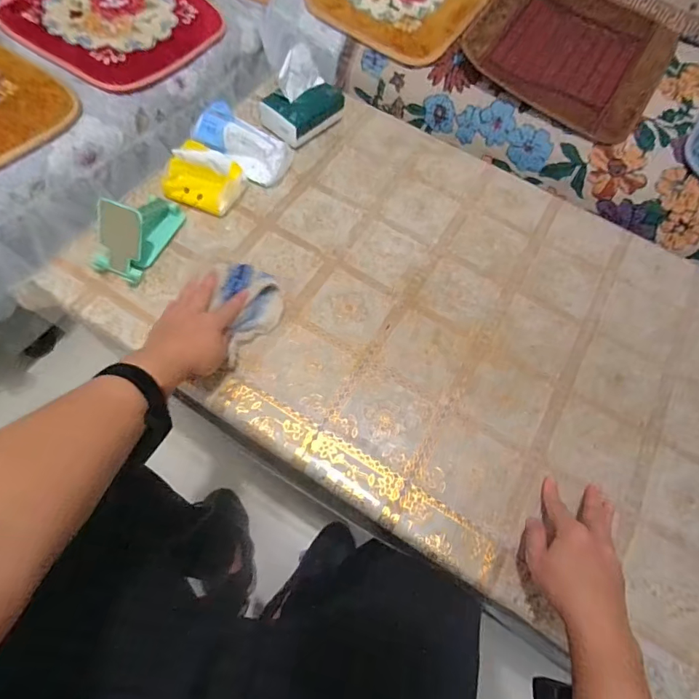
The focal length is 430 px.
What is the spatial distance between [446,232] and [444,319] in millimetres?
152

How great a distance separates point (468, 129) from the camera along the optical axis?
100.0 centimetres

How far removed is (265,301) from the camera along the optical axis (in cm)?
58.7

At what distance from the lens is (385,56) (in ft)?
3.315

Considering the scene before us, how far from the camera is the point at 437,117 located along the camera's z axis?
1021mm

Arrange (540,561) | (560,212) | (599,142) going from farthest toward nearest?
1. (599,142)
2. (560,212)
3. (540,561)

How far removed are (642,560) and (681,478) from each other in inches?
4.58

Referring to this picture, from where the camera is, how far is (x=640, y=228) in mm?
939

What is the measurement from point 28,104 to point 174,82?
296mm

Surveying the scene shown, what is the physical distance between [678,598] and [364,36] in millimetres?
1198

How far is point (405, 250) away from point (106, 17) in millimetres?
928

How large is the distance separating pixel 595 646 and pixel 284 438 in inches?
13.98

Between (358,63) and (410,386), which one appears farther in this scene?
(358,63)

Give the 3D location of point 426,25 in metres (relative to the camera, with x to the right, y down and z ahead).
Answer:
(0.182, -0.764, 1.006)

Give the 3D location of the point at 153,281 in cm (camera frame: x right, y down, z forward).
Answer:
(-27.3, -9.4, 59.9)

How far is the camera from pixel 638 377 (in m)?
0.580

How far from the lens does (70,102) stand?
33.39 inches

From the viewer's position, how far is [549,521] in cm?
48.4

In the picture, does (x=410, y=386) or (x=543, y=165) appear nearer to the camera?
(x=410, y=386)

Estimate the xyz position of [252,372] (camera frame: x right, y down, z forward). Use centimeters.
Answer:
(-12.3, 3.0, 55.0)

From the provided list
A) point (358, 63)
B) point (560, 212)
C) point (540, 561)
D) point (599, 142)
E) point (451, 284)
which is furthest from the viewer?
point (358, 63)

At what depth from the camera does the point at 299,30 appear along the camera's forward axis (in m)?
1.058

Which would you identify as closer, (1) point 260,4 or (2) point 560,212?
(2) point 560,212
